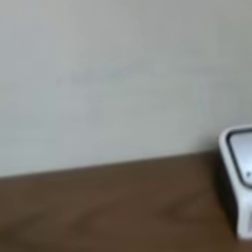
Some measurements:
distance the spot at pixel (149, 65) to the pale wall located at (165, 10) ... 0.07 metres
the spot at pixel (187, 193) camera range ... 0.63 metres
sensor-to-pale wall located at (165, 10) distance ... 0.54 metres
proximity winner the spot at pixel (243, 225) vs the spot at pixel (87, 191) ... The spot at pixel (243, 225)
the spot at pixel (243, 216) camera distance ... 0.54 metres
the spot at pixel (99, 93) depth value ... 0.59 metres
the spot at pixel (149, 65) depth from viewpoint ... 0.58 metres
